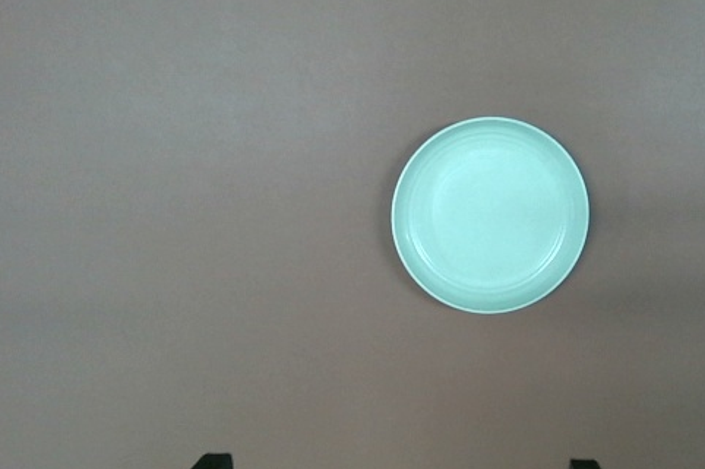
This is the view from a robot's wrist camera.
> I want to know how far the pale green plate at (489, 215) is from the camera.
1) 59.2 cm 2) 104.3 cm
1
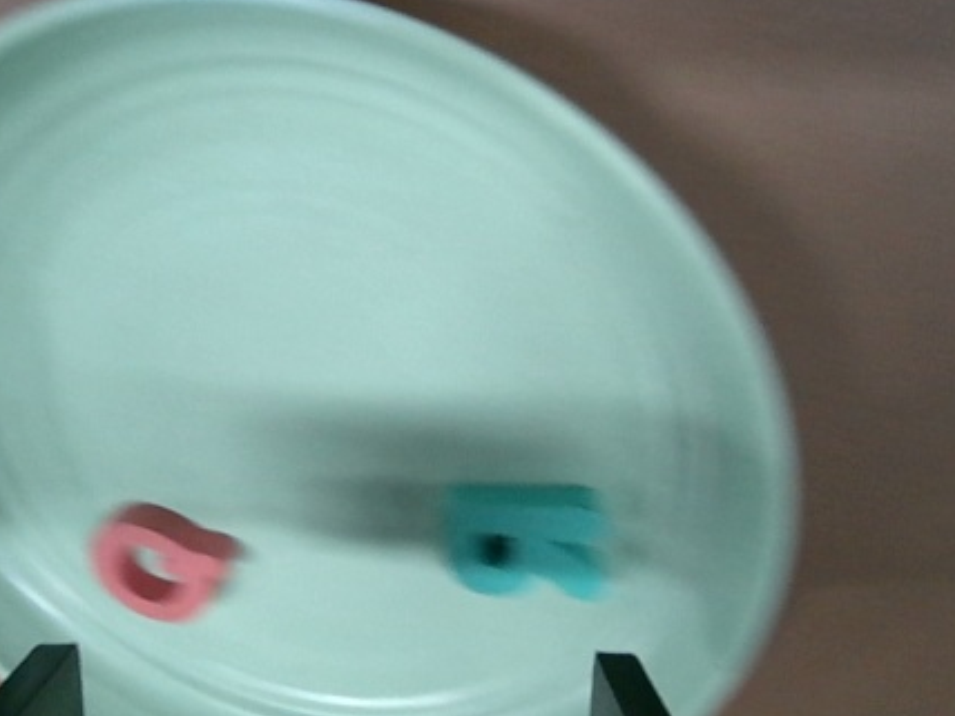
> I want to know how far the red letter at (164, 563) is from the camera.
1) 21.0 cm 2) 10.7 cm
1
